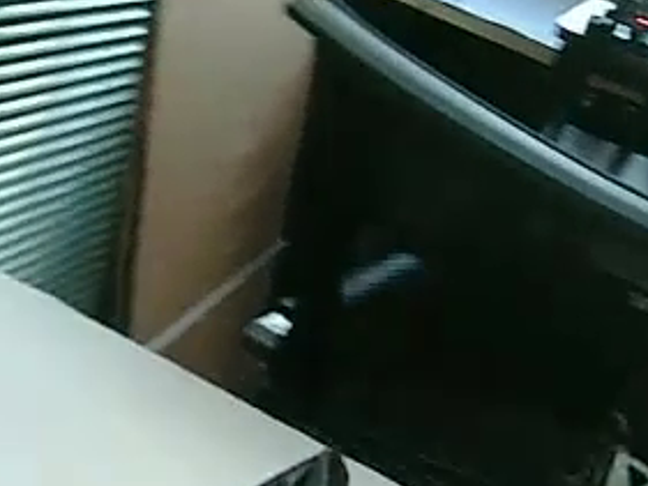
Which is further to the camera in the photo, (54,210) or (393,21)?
(393,21)

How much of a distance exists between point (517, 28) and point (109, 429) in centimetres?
114.8

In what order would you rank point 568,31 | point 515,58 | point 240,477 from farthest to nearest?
point 515,58, point 568,31, point 240,477

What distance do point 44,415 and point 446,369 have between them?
0.278 m

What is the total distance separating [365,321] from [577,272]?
0.634 feet

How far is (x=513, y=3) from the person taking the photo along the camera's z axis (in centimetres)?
166.1

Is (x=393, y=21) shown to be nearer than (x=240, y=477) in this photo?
No

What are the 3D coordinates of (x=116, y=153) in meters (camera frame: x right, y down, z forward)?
(-0.243, -0.105, 1.270)

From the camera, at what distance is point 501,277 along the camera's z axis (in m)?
0.616

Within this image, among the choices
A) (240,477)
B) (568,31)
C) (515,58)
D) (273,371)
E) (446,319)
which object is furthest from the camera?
(515,58)

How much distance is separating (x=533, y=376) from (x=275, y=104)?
2.821 feet

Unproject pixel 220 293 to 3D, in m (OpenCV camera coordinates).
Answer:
(-0.145, 0.072, 1.483)

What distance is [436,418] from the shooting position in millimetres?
713

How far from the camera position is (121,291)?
4.143ft

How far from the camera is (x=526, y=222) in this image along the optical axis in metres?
0.571

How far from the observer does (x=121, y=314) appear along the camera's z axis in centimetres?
127.9

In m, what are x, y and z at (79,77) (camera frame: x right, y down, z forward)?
(-0.260, -0.177, 1.170)

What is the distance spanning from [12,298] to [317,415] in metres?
0.262

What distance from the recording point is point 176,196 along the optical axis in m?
1.274

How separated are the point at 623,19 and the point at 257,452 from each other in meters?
0.819

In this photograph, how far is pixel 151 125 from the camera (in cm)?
117.4

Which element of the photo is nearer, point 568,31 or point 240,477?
point 240,477

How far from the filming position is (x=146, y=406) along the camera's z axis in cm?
54.3
